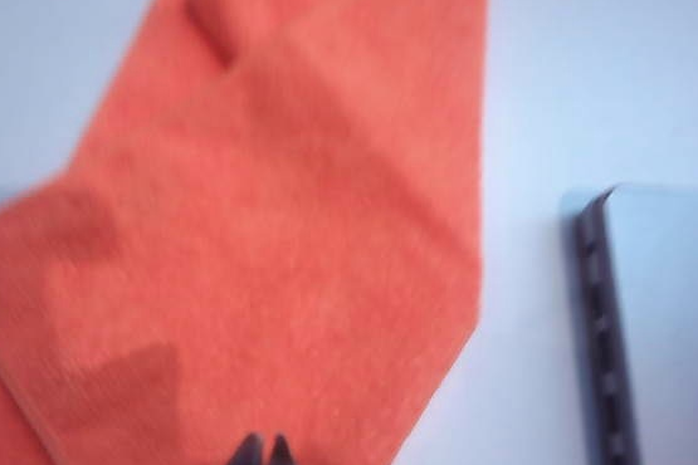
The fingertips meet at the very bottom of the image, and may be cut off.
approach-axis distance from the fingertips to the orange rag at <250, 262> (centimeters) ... 10
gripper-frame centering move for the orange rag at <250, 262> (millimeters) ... left 16 / down 27
